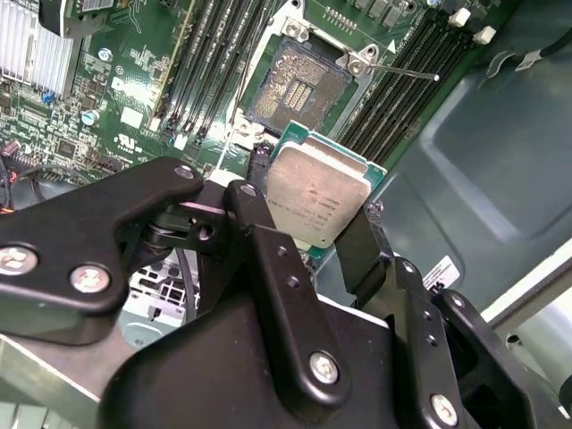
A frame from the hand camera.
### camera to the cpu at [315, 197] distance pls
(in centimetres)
Close to 14.8 cm.

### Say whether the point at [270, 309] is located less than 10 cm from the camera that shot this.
Yes.

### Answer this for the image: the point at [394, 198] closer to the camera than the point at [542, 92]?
No.

